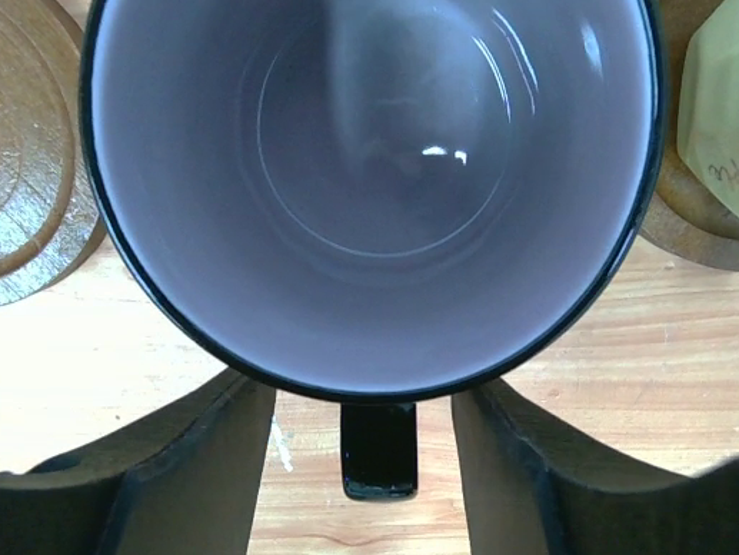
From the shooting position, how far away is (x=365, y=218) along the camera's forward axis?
5.54 inches

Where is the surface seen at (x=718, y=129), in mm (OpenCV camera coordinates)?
(81, -34, 126)

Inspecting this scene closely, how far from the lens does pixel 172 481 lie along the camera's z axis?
79 mm

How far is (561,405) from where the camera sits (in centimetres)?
19.6

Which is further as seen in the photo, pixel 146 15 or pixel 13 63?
pixel 13 63

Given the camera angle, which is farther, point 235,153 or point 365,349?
point 235,153

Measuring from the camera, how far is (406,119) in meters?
0.141

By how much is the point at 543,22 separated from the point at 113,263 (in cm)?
15.2

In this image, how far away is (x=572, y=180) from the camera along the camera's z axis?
0.329ft

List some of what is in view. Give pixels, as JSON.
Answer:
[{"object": "handle", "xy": [378, 455]}]

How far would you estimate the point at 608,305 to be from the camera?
18.6 centimetres

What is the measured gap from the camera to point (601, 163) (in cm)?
9.2

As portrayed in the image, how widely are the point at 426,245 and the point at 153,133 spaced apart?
0.068 meters

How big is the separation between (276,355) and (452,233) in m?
0.063

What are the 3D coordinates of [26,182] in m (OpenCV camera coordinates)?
(-0.105, -0.029, 0.173)

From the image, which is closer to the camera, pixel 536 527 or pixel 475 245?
pixel 536 527

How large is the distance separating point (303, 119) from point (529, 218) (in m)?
0.060

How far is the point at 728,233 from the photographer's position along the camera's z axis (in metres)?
0.169
